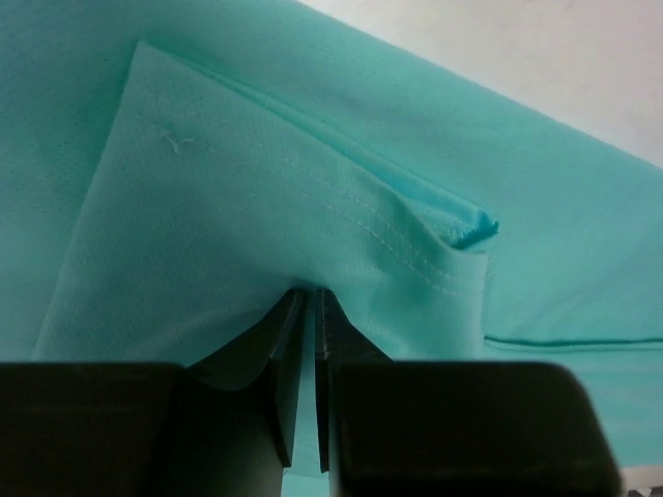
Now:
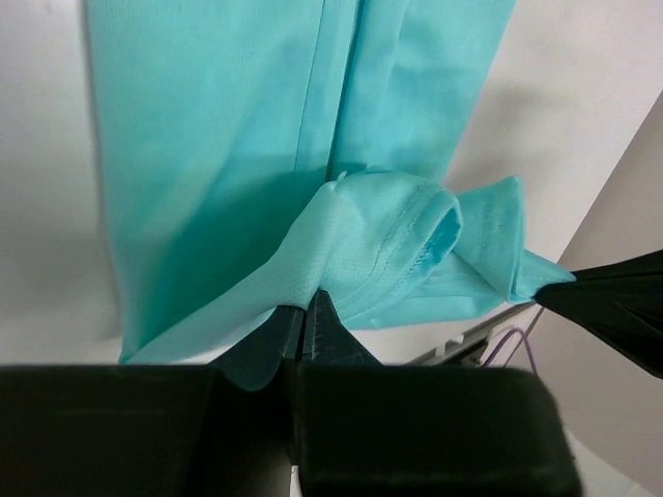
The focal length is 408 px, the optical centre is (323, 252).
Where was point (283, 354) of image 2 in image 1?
on the gripper
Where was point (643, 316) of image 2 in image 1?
out of view
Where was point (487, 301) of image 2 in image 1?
out of view
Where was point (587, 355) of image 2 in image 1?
out of view
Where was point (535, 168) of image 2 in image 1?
out of view
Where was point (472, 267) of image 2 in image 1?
out of view
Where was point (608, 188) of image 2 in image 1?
out of view
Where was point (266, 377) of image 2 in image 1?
on the gripper
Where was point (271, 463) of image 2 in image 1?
on the gripper
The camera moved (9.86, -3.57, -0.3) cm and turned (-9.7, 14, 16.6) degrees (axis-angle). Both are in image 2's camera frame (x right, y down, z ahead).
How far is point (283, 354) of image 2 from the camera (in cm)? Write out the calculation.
In image 1: it moves with the camera, so can't triangulate
Depth by eye ~ 8.6 cm
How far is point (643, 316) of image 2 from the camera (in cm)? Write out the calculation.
In image 1: out of view, so can't triangulate
Depth by eye ~ 23.5 cm
